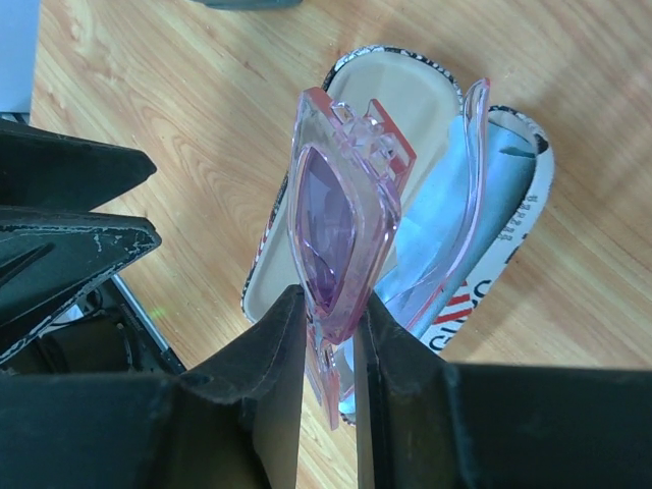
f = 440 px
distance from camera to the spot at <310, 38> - 0.229 metres.
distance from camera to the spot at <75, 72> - 0.384 metres.
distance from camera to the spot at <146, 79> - 0.324 metres.
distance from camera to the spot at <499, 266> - 0.151 metres.
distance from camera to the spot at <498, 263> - 0.150 metres.
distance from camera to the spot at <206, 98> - 0.288 metres.
